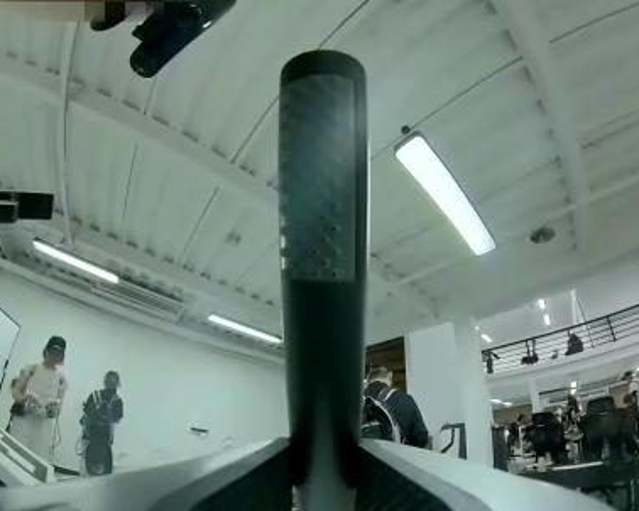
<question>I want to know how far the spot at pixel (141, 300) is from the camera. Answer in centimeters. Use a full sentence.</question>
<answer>The spot at pixel (141, 300) is at a depth of 331.0 centimeters.</answer>
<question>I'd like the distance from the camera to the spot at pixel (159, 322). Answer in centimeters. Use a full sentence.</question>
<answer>The z-distance from the camera to the spot at pixel (159, 322) is 362.9 centimeters.</answer>
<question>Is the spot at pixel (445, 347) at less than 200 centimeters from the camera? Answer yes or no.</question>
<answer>No</answer>
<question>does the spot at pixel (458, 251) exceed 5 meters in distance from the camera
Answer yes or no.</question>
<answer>No</answer>
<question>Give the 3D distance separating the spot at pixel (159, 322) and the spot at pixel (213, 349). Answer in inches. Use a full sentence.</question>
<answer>Taking depth into account, the spot at pixel (159, 322) and the spot at pixel (213, 349) are 44.6 inches apart.</answer>
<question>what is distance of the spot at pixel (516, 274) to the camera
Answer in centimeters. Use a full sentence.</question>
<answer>The spot at pixel (516, 274) lies at roughly 247.3 centimeters from the camera.</answer>
